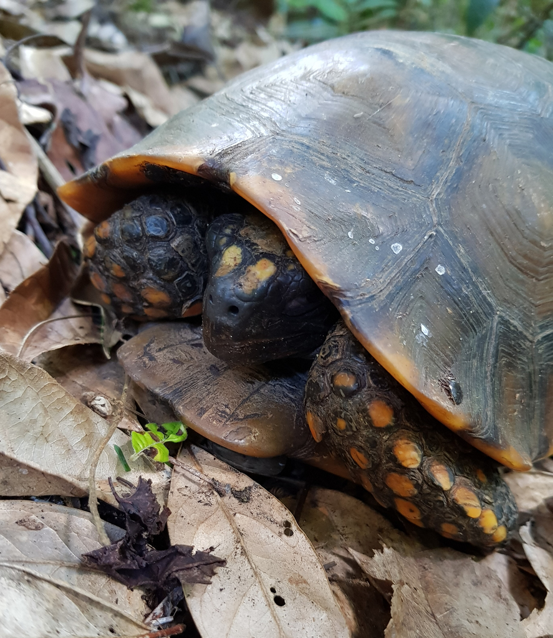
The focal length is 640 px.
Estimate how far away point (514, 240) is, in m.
0.25
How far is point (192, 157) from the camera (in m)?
0.25
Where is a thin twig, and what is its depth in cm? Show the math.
Location: (95, 465)
Edge pixels: (102, 544), (125, 374)
Apparent size = sqrt((125 - 102)^2 + (544 - 374)^2) = 172 px
Actual size: about 5.9 cm
Depth = focal length * actual size / apparent size = 640 * 5.9 / 172 = 22.0 cm
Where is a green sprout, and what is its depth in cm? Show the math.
Location: (158, 440)
Edge pixels: (133, 448), (186, 428)
Apparent size = sqrt((186 - 133)^2 + (448 - 428)^2) = 57 px
Actual size: about 2.2 cm
Depth = focal length * actual size / apparent size = 640 * 2.2 / 57 = 24.7 cm
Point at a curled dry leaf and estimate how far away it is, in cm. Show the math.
Location: (90, 379)
Edge pixels: (49, 351), (161, 422)
Apparent size = sqrt((161 - 49)^2 + (422 - 351)^2) = 133 px
Actual size: about 6.1 cm
Depth = focal length * actual size / apparent size = 640 * 6.1 / 133 = 29.4 cm
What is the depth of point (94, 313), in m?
0.33
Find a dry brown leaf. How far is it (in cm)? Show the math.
Location: (348, 531)
Edge pixels: (284, 501), (418, 550)
Apparent size = sqrt((418 - 284)^2 + (550 - 501)^2) = 143 px
Actual size: about 5.9 cm
Depth = focal length * actual size / apparent size = 640 * 5.9 / 143 = 26.4 cm
